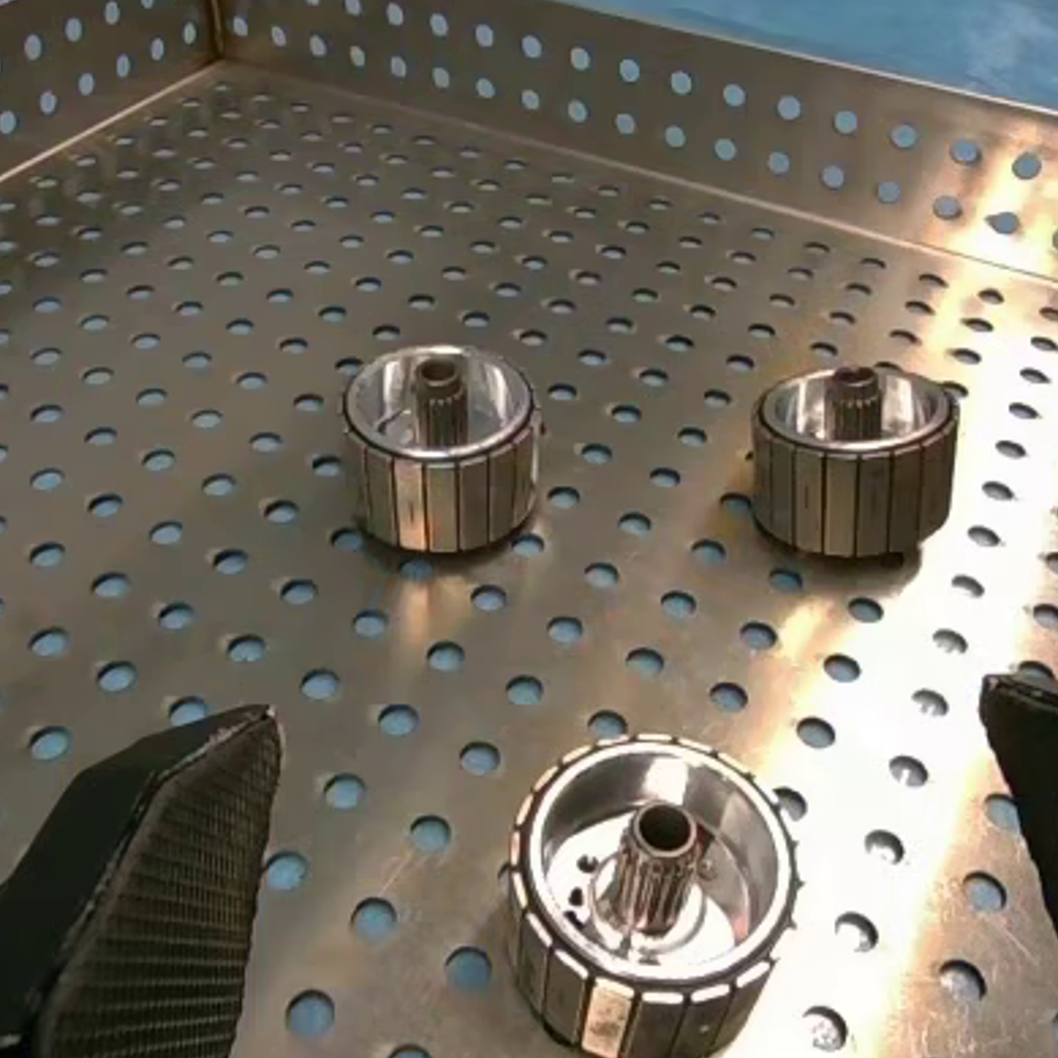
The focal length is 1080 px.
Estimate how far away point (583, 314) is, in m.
0.30
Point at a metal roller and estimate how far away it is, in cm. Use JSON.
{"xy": [852, 444], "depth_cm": 21.5}
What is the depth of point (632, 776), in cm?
17.0
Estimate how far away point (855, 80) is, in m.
0.31
